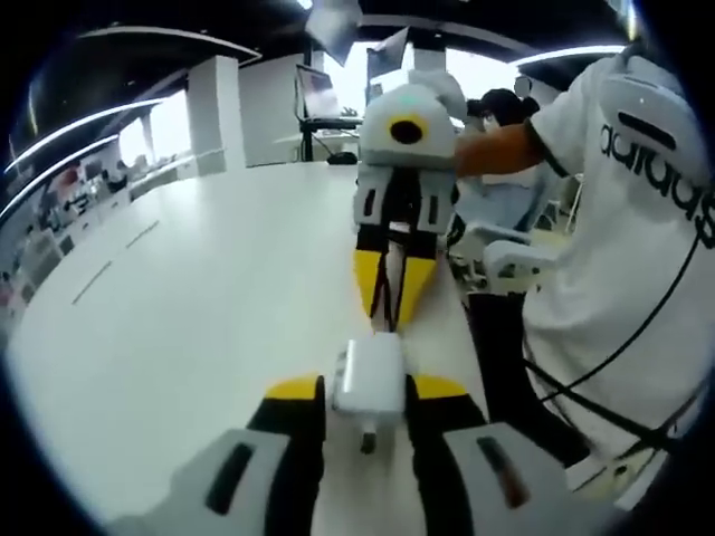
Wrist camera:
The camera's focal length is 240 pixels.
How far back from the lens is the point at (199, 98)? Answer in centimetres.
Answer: 268.6 centimetres, roughly.
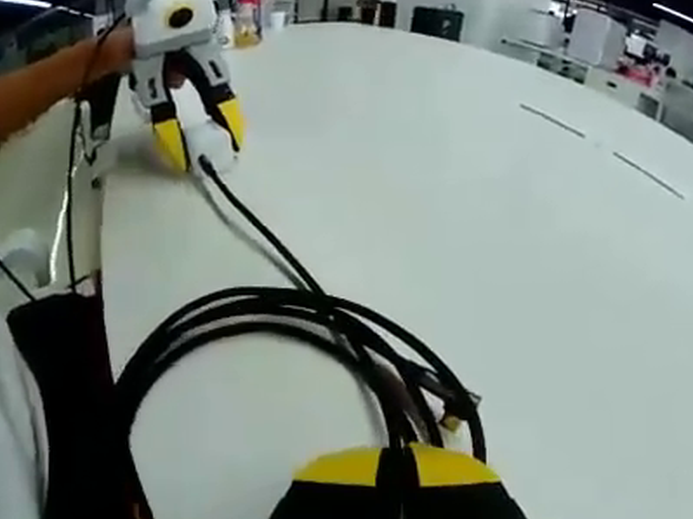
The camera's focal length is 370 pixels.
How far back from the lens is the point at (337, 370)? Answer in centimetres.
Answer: 15.4 centimetres, roughly.
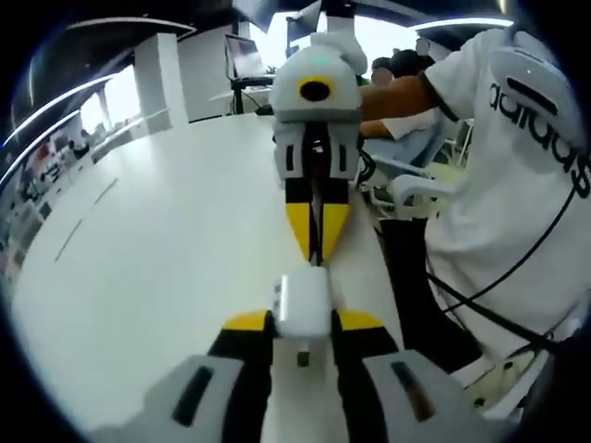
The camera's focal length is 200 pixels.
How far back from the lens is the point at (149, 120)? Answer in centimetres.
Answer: 281.1 centimetres, roughly.
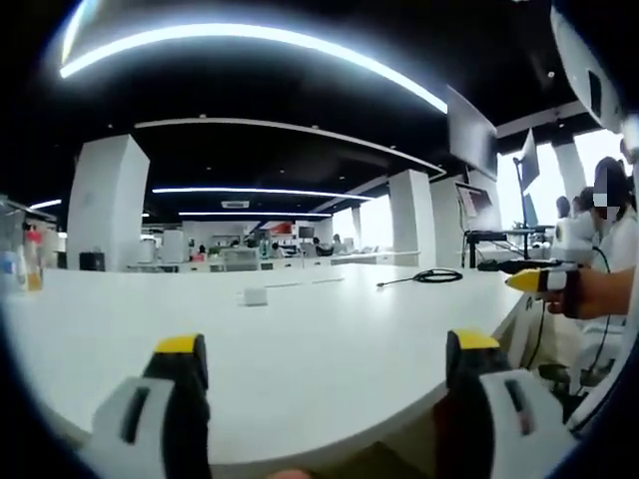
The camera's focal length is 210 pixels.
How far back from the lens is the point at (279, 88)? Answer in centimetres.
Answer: 210.7 centimetres, roughly.
